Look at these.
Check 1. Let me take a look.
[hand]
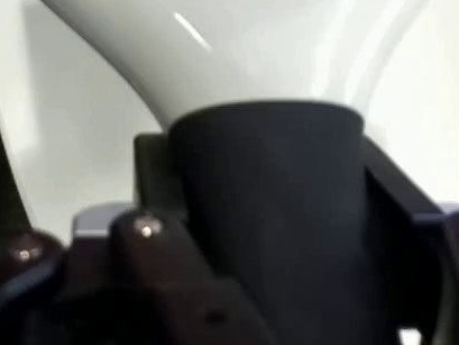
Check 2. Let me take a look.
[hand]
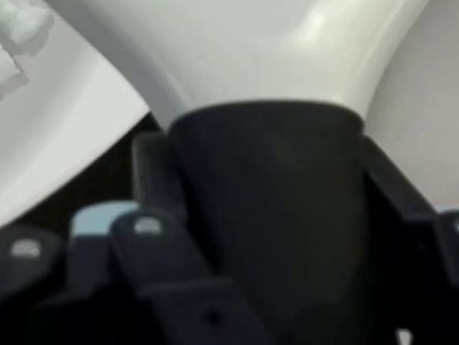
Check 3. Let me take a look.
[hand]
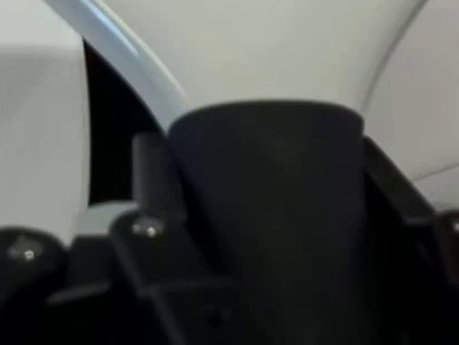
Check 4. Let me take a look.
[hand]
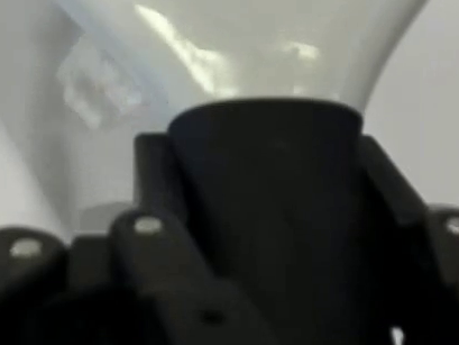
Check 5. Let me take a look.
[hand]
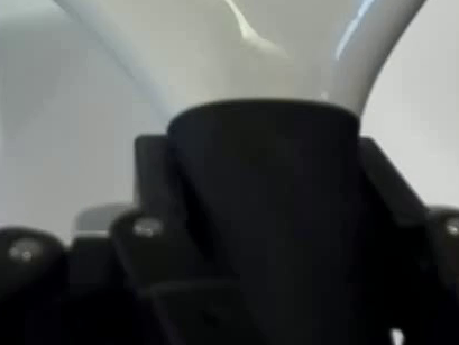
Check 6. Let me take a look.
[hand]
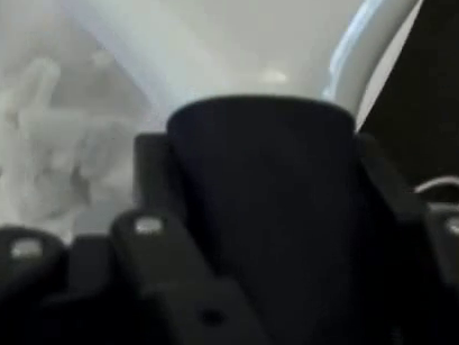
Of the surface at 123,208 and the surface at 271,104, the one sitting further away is the surface at 123,208.
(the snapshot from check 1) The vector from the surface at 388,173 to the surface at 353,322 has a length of 3.3 centimetres.
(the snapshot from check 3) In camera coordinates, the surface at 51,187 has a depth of 35.9 centimetres.
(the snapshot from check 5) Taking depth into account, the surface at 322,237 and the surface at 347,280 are 0.8 centimetres apart.
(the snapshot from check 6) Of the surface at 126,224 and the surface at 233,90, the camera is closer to the surface at 126,224.
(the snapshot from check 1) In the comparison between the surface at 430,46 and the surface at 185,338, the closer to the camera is the surface at 185,338.
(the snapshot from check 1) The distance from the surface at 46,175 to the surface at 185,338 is 27.2 centimetres.
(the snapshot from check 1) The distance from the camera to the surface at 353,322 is 13.1 centimetres.
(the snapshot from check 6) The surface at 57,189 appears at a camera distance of 38.1 centimetres.
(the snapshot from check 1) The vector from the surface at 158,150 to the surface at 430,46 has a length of 25.7 centimetres.
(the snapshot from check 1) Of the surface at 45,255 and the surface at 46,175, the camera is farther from the surface at 46,175.
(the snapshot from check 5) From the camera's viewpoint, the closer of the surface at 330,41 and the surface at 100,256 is the surface at 100,256.
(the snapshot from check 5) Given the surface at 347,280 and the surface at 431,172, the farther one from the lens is the surface at 431,172.
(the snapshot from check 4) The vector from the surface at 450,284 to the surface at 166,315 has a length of 3.8 centimetres.
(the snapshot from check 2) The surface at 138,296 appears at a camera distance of 10.4 centimetres.
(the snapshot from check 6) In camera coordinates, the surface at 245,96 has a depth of 15.3 centimetres.
